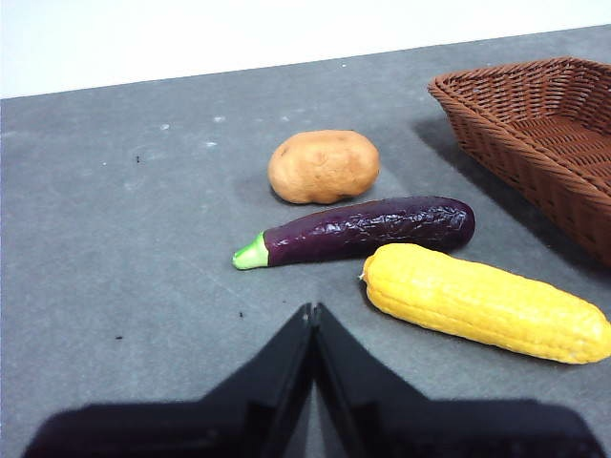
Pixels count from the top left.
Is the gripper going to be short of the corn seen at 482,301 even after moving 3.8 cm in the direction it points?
yep
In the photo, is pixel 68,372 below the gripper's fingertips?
yep
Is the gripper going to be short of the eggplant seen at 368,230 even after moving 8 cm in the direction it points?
yep
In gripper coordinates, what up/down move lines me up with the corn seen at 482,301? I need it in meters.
0.043 m down
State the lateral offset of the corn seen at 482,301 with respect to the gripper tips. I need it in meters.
0.089 m right
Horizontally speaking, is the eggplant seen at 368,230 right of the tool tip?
yep
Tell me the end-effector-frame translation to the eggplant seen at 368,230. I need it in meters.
0.037 m right / 0.031 m down / 0.159 m forward
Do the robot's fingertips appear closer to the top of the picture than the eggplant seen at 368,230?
nope
